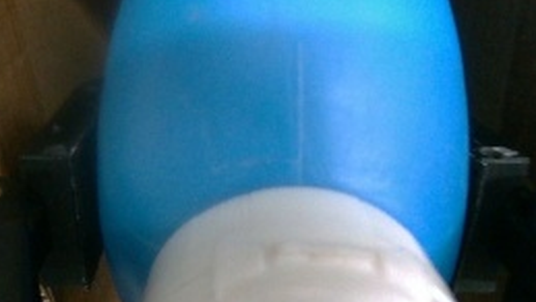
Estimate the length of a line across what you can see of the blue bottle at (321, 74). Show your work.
Physical span ≈ 6.1 cm
Endpoints: (102, 100), (460, 59)
Apparent span = √((460 - 102)² + (100 - 59)²) = 360 px
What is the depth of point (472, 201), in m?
0.080
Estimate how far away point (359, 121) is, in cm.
6.6
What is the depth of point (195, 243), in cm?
6.0
